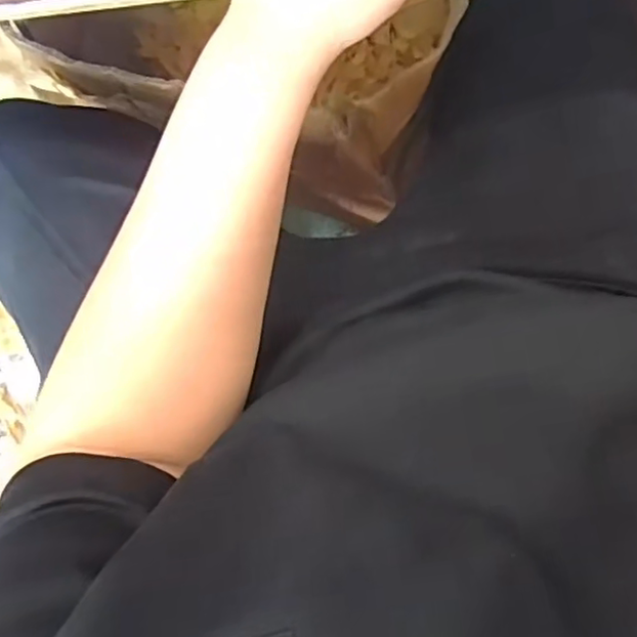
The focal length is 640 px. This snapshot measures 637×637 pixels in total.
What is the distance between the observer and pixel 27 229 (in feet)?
1.592

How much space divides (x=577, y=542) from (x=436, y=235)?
292 millimetres

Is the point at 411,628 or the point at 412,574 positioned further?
the point at 412,574

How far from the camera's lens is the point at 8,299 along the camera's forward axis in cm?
52.2

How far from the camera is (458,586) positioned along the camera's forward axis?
0.219 metres

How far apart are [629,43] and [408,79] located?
18.8 cm

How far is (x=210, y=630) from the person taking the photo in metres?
0.220

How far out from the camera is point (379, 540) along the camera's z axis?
0.805 ft

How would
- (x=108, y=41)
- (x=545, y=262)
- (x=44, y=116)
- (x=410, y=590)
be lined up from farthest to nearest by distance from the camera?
(x=108, y=41)
(x=44, y=116)
(x=545, y=262)
(x=410, y=590)

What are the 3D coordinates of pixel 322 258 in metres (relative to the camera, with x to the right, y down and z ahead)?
(0.005, -0.046, 0.480)

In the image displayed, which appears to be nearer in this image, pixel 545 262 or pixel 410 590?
pixel 410 590

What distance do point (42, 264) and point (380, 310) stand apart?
10.60 inches

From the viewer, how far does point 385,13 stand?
307 millimetres

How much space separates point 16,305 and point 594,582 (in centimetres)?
46.4

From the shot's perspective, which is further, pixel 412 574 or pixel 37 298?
pixel 37 298

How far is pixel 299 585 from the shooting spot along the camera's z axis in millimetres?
228

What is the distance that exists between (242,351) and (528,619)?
8.45 inches

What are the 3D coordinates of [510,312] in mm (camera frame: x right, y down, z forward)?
(105, -3, 339)

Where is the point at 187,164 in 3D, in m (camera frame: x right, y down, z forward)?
(-0.064, -0.078, 0.324)

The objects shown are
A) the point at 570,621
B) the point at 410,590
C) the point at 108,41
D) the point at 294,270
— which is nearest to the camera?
the point at 570,621

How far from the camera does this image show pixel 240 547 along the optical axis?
24.7cm

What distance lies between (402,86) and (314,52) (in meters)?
0.256

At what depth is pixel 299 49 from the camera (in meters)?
0.303
